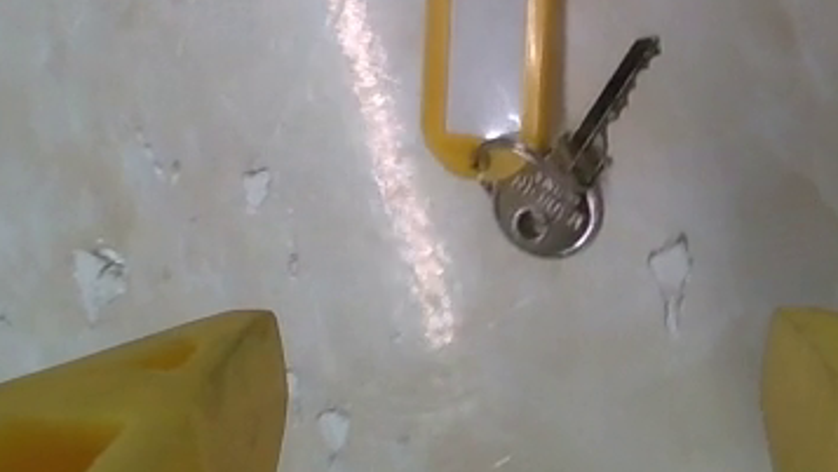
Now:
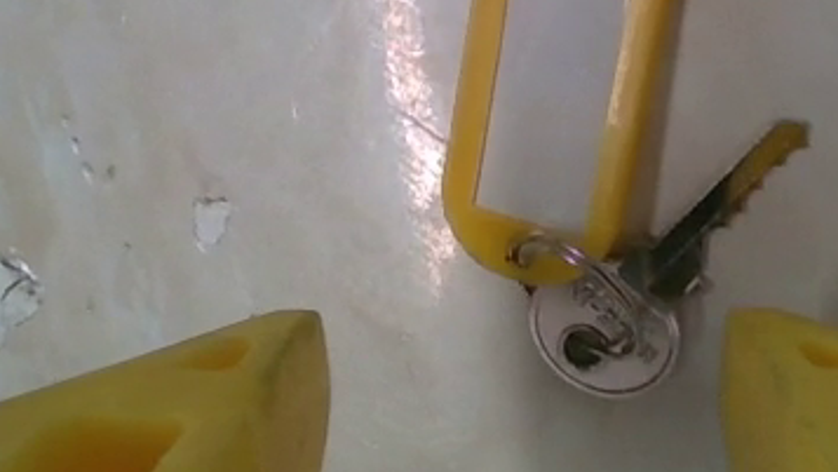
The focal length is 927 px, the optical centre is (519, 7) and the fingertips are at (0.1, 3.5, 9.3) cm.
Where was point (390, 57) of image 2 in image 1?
[377, 41]
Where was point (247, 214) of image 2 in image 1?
[283, 177]
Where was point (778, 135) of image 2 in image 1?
[639, 48]
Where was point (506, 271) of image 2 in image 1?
[472, 176]
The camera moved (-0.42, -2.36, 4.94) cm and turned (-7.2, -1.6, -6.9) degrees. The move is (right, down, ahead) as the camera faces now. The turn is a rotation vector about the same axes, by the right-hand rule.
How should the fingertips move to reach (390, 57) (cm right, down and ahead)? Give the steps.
Match in image 1: (377, 41)
Lens distortion: small
With the camera's turn undone = (377, 41) rotated by (7.2, 1.6, 6.9) degrees = (407, -91)
Parallax in y = -91 − 57 = -148 px
Pixels from centre = -91 − 7 = -98 px
Depth = (focal length × move down − pixels from centre × move ahead) ÷ parallax = (927 × (-2.36) − (-98) × 4.94) ÷ (-148) = (-2187.72 − (-484.12)) ÷ (-148) = -1703.6 ÷ (-148) = 11.5 cm
Right of the camera = (x − centre x) × depth ÷ focal length = (390 − 519) × 11.5 ÷ 927 = -1.6 cm
Down from the camera = (y − centre y) × depth ÷ focal length = (57 − 7) × 11.5 ÷ 927 = 0.6 cm
Offset = (right, down, depth) − fingertips = (-1.6, 0.6, 11.5) − (0.1, 3.5, 9.3) = (-1.7, -2.9, 2.2) cm
Between the fingers? no
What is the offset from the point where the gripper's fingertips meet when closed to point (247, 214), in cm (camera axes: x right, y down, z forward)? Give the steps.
Match in image 1: (283, 177)
Lens distortion: small
With the camera's turn undone = (283, 177) rotated by (7.2, 1.6, 6.9) degrees = (302, 31)
Parallax in y = 31 − 214 = -183 px
Pixels from centre = 31 − 7 = 24 px
Depth = (focal length × move down − pixels from centre × move ahead) ÷ parallax = (927 × (-2.36) − 24 × 4.94) ÷ (-183) = (-2187.72 − 118.56) ÷ (-183) = -2306.28 ÷ (-183) = 12.6 cm
Right of the camera = (x − centre x) × depth ÷ focal length = (247 − 519) × 12.6 ÷ 927 = -3.7 cm
Down from the camera = (y − centre y) × depth ÷ focal length = (214 − 7) × 12.6 ÷ 927 = 2.8 cm
Offset = (right, down, depth) − fingertips = (-3.7, 2.8, 12.6) − (0.1, 3.5, 9.3) = (-3.8, -0.7, 3.3) cm
Between the fingers? no
